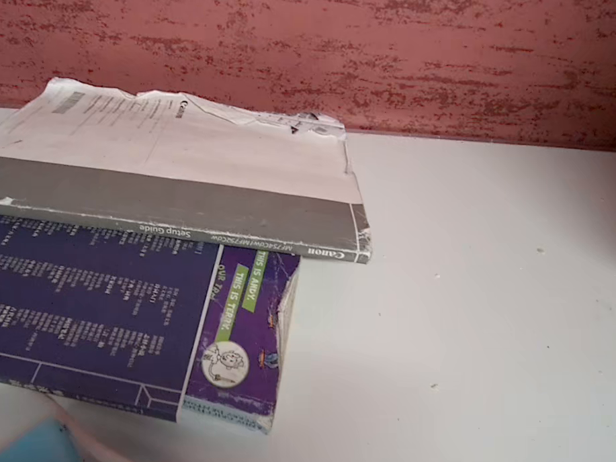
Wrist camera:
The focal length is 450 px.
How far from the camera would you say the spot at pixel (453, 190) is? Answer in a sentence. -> Its depth is about 39.0cm.
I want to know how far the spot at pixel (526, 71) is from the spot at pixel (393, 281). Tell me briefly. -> 25.8cm
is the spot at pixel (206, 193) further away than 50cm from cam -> No.
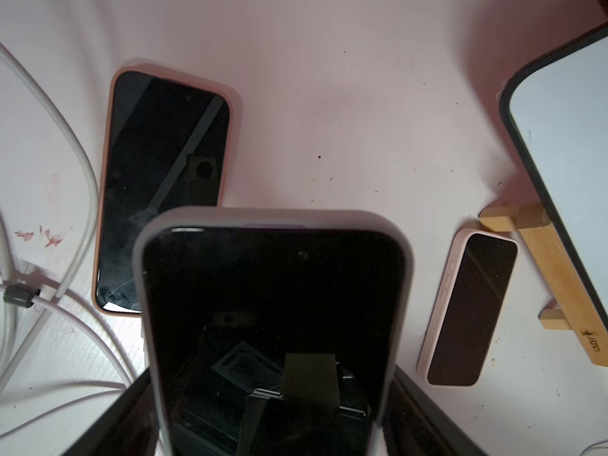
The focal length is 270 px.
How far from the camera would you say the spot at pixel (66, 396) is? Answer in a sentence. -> Its depth is about 17.1cm.
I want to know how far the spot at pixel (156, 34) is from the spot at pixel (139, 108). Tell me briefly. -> 4.7cm
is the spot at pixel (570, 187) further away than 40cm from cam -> No.
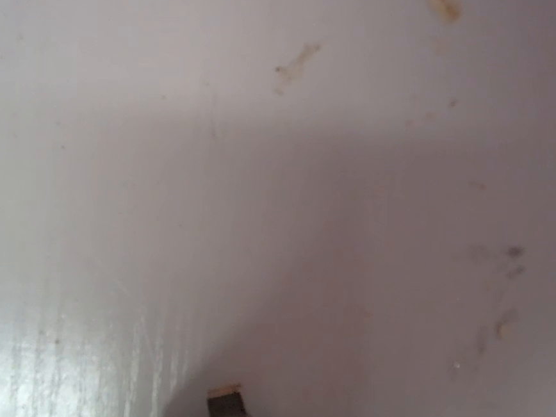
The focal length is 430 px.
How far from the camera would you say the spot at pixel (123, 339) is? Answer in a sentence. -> Its depth is about 9.2cm.
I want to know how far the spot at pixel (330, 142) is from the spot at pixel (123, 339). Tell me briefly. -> 6.0cm
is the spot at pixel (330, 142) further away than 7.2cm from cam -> Yes.
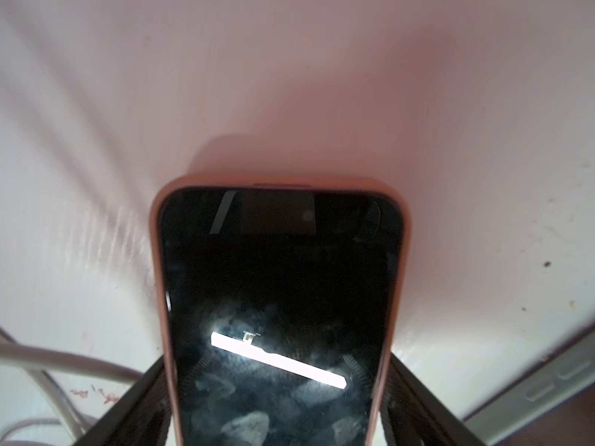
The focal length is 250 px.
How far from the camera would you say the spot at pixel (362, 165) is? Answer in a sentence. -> Its depth is about 7.8cm.
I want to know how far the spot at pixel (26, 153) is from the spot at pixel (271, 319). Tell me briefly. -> 9.5cm
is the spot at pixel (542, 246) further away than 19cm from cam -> No.
